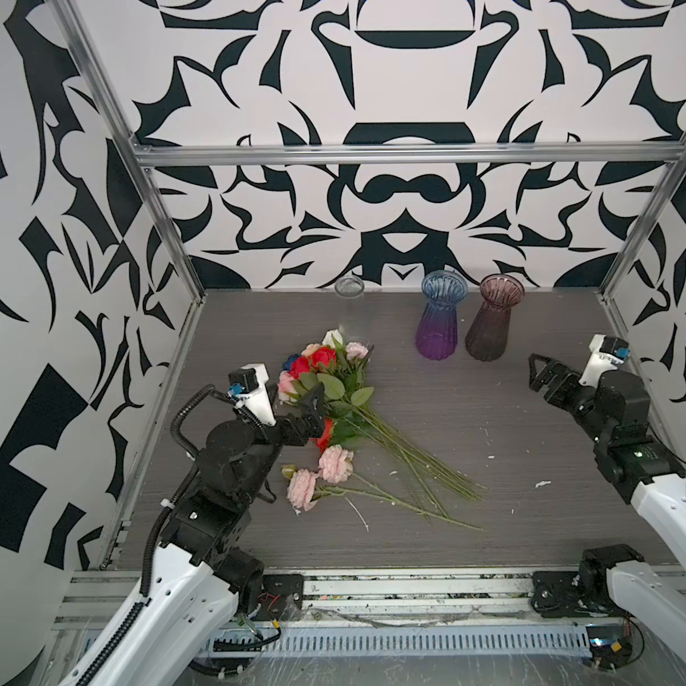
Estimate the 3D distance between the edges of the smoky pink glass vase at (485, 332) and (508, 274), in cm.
14.2
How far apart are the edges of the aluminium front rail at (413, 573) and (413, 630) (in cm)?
8.7
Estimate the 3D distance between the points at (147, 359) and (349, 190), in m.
0.64
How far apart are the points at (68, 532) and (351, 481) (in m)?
0.51
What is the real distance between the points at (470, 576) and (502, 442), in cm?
28.3
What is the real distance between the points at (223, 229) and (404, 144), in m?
0.51
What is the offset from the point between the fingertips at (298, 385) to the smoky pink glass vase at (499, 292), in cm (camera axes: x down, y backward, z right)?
-18.4, -26.2, 41.1
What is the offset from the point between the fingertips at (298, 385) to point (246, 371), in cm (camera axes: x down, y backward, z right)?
-3.4, 11.4, -5.1
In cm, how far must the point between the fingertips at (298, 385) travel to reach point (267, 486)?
16.6
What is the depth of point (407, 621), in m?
0.73
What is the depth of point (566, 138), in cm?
95.7
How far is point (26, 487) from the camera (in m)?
0.70
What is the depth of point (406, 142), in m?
0.96
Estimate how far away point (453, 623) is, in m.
0.73
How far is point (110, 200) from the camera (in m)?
0.90
